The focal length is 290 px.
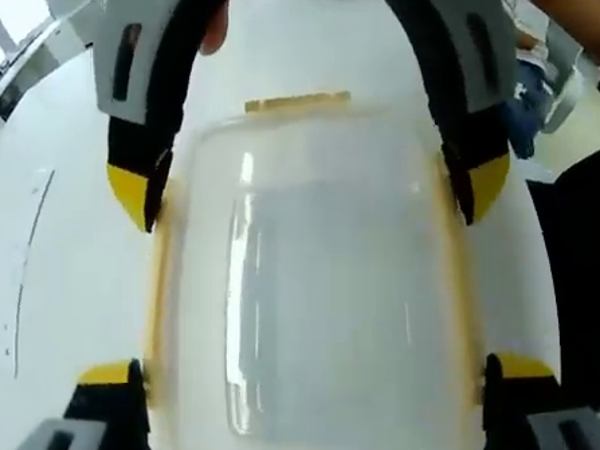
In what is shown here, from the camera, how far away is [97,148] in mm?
285

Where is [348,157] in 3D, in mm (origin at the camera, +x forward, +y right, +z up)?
(226, 39, 55)

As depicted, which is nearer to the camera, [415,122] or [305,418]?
[305,418]

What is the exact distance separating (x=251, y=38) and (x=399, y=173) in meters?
0.29

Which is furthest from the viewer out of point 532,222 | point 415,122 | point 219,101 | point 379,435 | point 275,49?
point 275,49

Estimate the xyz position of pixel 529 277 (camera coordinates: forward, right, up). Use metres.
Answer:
(0.164, 0.178, -0.040)

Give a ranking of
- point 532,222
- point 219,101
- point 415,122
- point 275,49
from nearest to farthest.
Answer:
1. point 532,222
2. point 415,122
3. point 219,101
4. point 275,49

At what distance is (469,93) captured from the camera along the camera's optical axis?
6.7 cm

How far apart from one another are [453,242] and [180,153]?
251mm

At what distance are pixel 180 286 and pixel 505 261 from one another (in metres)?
0.25

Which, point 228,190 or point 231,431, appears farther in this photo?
point 228,190

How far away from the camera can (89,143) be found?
0.29m

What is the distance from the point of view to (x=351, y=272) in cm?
18.7

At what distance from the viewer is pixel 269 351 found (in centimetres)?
17.2

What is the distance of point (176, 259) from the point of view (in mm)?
207

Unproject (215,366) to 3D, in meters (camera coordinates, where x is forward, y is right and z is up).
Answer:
(0.172, -0.059, -0.096)

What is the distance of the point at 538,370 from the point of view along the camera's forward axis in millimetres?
62

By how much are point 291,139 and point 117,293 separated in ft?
0.67

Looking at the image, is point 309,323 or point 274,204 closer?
point 309,323

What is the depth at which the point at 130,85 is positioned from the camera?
0.221 feet

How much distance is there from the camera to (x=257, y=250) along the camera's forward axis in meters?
0.20

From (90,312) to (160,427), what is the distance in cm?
12.1

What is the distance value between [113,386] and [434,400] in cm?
17.9
